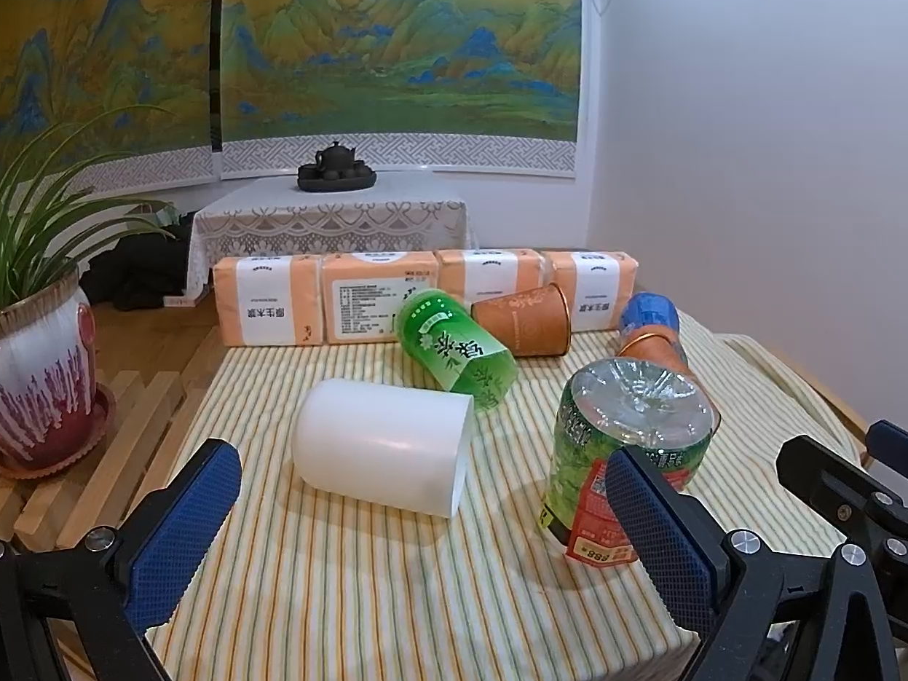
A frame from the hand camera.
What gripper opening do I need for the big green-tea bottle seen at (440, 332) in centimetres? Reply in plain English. Probably around 5.4 cm.
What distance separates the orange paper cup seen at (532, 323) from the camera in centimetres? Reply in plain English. The orange paper cup seen at (532, 323) sits about 40.5 cm away.
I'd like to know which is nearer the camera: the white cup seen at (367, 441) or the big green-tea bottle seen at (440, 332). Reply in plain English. The white cup is closer.
